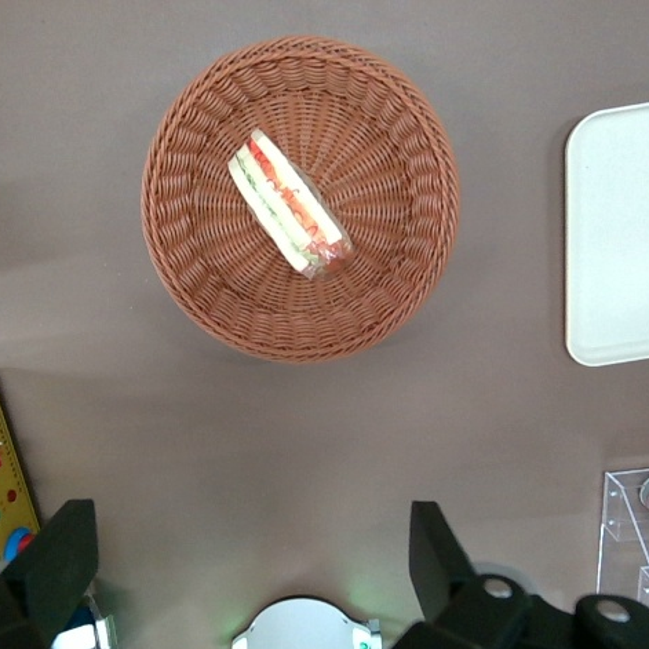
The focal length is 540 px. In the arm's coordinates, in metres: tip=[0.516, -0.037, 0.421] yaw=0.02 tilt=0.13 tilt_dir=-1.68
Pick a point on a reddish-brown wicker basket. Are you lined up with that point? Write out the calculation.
Reddish-brown wicker basket: at (197, 276)
Going straight down, the gripper lands at: (289, 275)
Error right in the image ≈ -0.092 m
Error up in the image ≈ 0.004 m
Image right, in the arm's axes = (cos(yaw), sin(yaw)) = (cos(0.02), sin(0.02)) = (1.000, 0.020)
Image up, in the arm's axes = (-sin(yaw), cos(yaw)) = (-0.020, 1.000)
Move = error right * image right + error up * image up = -0.092 * (1.000, 0.020) + 0.004 * (-0.020, 1.000) = (-0.092, 0.002) m
Goal = tip + move = (0.516, -0.037) + (-0.092, 0.002) = (0.424, -0.035) m
Length of the move = sqrt((-0.092)^2 + 0.002^2) = 0.092 m
Lined up (within 0.02 m)? 0.092 >= 0.02, so no
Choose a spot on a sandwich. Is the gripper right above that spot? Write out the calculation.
Sandwich: at (288, 203)
Going straight down, the gripper lands at: (289, 275)
Error right in the image ≈ 0.004 m
Error up in the image ≈ 0.077 m
Image right, in the arm's axes = (cos(yaw), sin(yaw)) = (cos(0.02), sin(0.02)) = (1.000, 0.020)
Image up, in the arm's axes = (-sin(yaw), cos(yaw)) = (-0.020, 1.000)
Move = error right * image right + error up * image up = 0.004 * (1.000, 0.020) + 0.077 * (-0.020, 1.000) = (0.002, 0.077) m
Goal = tip + move = (0.516, -0.037) + (0.002, 0.077) = (0.518, 0.040) m
Length of the move = sqrt(0.002^2 + 0.077^2) = 0.077 m
Lined up (within 0.02 m)? 0.077 >= 0.02, so no
